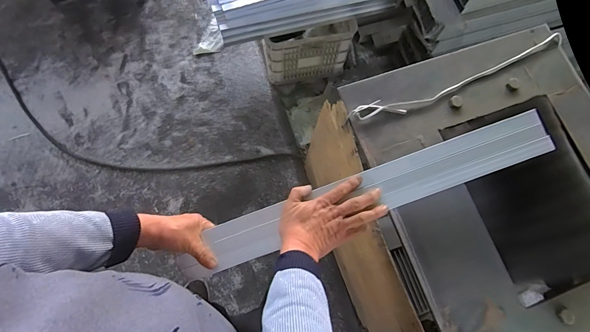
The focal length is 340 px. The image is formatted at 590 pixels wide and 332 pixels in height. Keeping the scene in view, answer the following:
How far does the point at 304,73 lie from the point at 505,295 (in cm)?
118.5

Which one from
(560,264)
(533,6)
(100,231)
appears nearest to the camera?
(100,231)

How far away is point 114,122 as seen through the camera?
4.966 ft

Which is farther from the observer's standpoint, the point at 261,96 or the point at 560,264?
the point at 261,96

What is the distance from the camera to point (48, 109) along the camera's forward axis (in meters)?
1.522

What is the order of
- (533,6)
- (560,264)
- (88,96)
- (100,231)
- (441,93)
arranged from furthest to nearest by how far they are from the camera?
(88,96), (533,6), (441,93), (560,264), (100,231)

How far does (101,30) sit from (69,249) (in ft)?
5.108

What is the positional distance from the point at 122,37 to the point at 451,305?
1739 millimetres

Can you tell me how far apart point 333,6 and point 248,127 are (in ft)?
2.025

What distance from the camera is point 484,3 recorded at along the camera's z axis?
1.147 metres

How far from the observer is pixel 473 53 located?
0.730m

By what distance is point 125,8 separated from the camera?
165.5 cm

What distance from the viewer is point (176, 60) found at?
62.83 inches

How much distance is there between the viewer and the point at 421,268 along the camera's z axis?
619mm

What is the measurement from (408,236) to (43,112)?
166.4 centimetres

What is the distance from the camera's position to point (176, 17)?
1672mm

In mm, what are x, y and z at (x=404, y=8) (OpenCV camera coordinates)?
(514, -742, 1580)

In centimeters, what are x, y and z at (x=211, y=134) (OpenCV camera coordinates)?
(-37.8, -14.2, 151.2)

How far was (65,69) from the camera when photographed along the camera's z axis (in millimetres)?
1567

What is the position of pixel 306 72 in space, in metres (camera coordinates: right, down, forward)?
(0.051, -0.428, 1.530)

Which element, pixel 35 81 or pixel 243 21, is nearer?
pixel 243 21

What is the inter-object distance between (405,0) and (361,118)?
1.132 meters

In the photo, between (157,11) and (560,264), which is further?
(157,11)
